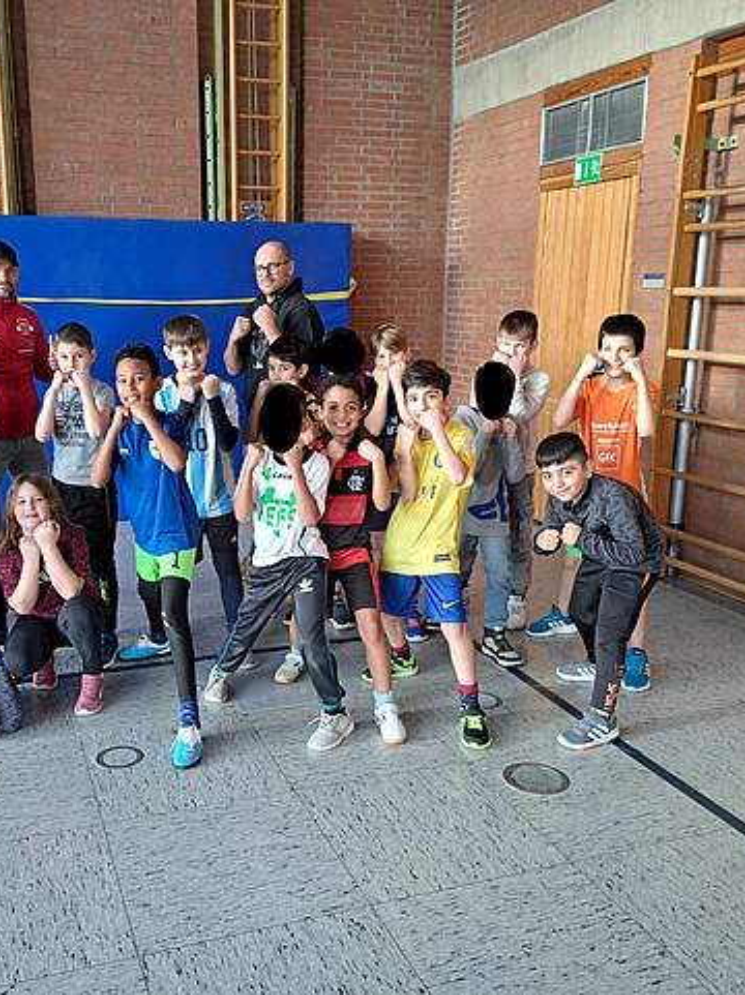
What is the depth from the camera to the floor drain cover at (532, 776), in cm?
295.1
